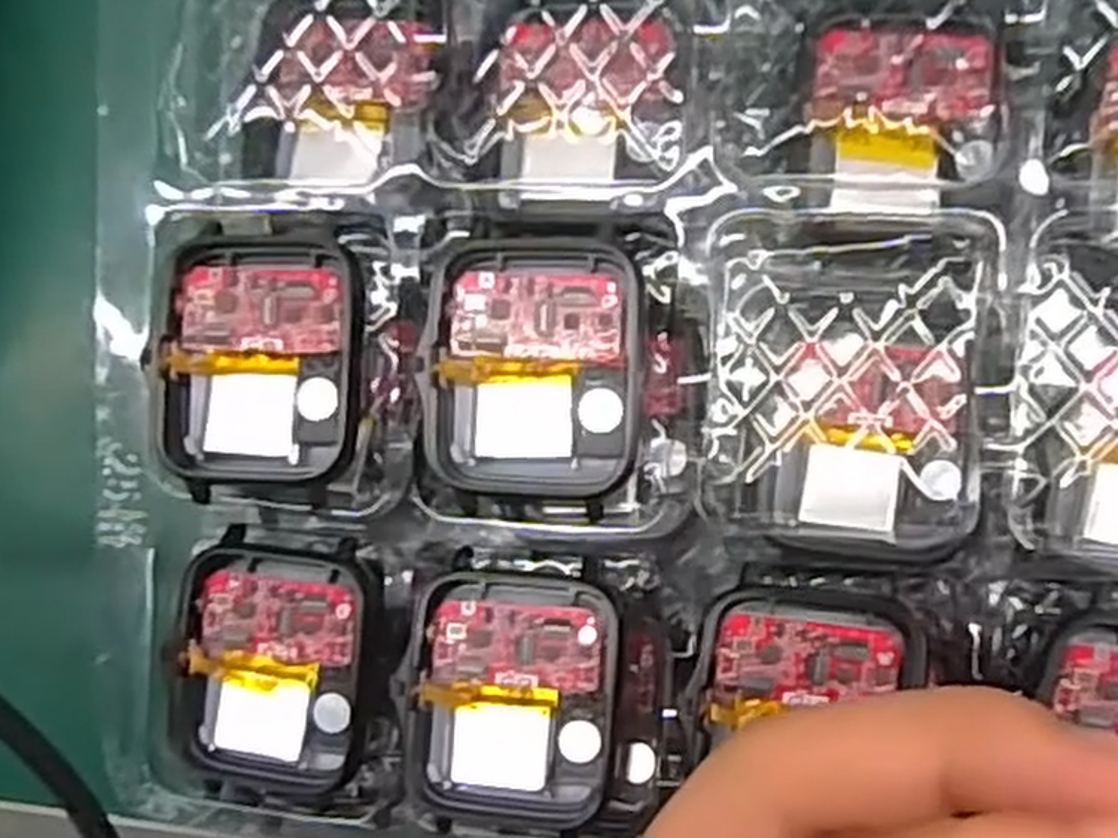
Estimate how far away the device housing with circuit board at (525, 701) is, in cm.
19.5
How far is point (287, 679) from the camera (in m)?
0.20
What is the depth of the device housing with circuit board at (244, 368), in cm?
19.6
